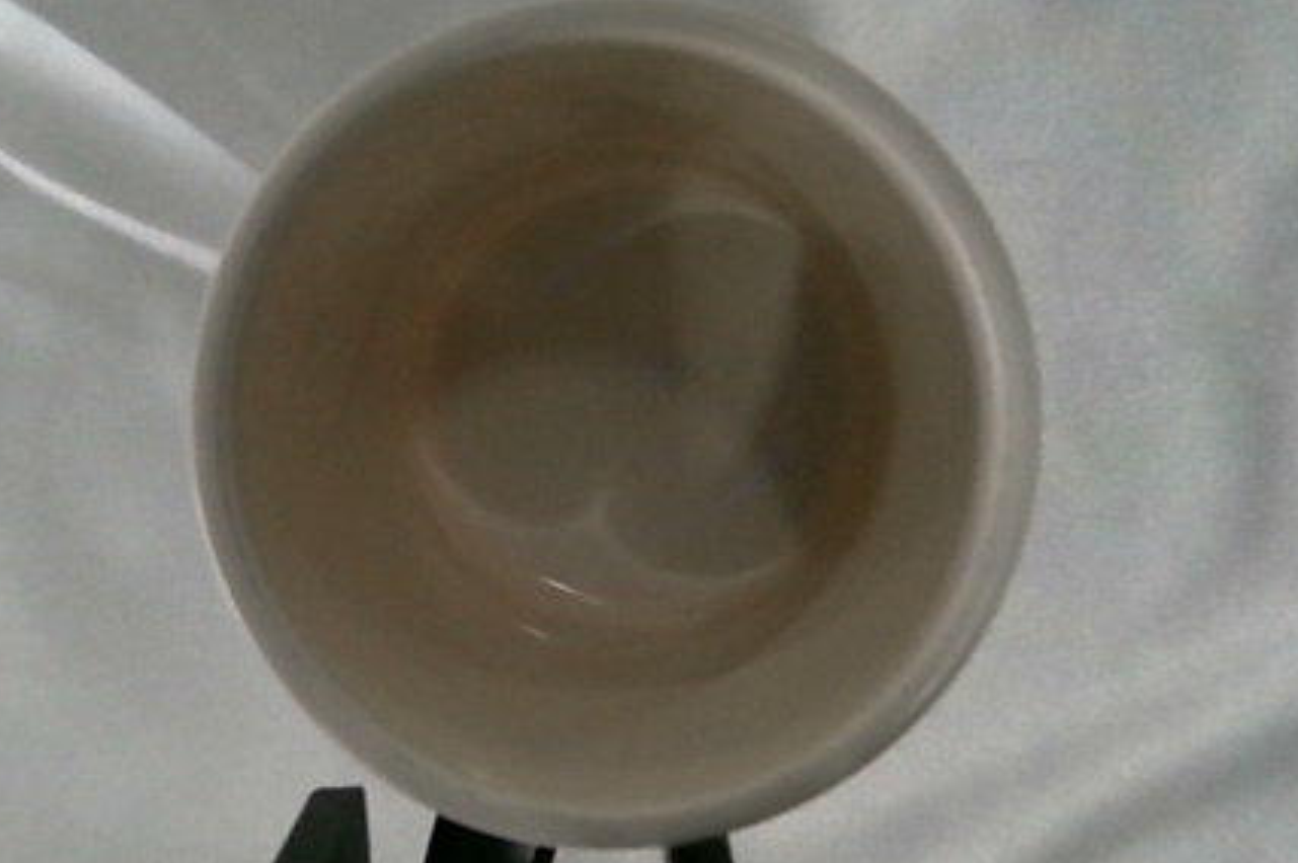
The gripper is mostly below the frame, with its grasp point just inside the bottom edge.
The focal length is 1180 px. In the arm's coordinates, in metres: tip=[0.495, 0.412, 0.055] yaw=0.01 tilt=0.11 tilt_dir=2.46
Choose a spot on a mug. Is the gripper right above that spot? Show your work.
Mug: pixel (615, 411)
Going straight down, the gripper lands at: (513, 843)
Gap right in the image ≈ 0.013 m
Gap up in the image ≈ 0.058 m
Image right, in the arm's axes = (cos(yaw), sin(yaw)) = (cos(0.01), sin(0.01)) = (1.000, 0.010)
Image up, in the arm's axes = (-sin(yaw), cos(yaw)) = (-0.010, 1.000)
Move = gap right × image right + gap up × image up = 0.013 × (1.000, 0.010) + 0.058 × (-0.010, 1.000) = (0.012, 0.058) m
New position = tip + move = (0.495, 0.412) + (0.012, 0.058) = (0.507, 0.470) m
Length of the move = √(0.012² + 0.058²) = 0.059 m
Lined up (within 0.02 m)? 0.059 ≥ 0.02, so no
